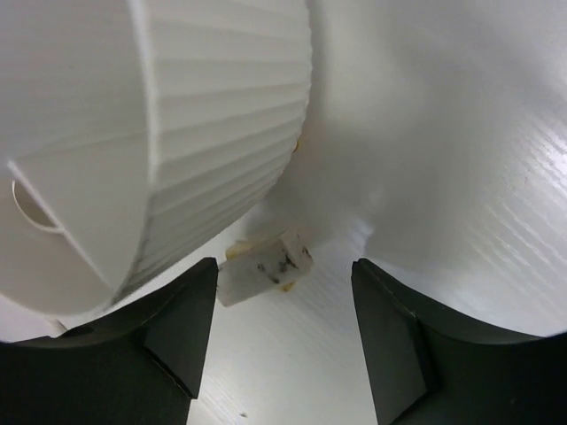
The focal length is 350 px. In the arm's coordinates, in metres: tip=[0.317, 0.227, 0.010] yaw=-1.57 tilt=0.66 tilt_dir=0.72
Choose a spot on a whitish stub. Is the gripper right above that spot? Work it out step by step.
Whitish stub: pixel (265, 266)
Going straight down, the gripper lands at: (286, 264)
Error right in the image ≈ -0.010 m
Error up in the image ≈ -0.004 m
Image right, in the arm's axes = (cos(yaw), sin(yaw)) = (cos(-1.57), sin(-1.57)) = (0.001, -1.000)
Image up, in the arm's axes = (-sin(yaw), cos(yaw)) = (1.000, 0.001)
Move = error right × image right + error up × image up = -0.010 × (0.001, -1.000) + (-0.004) × (1.000, 0.001) = (-0.004, 0.010) m
New position = tip + move = (0.317, 0.227) + (-0.004, 0.010) = (0.313, 0.237) m
Distance to move = √((-0.004)² + 0.010²) = 0.011 m
Lined up (within 0.02 m)? 0.011 < 0.02, so yes
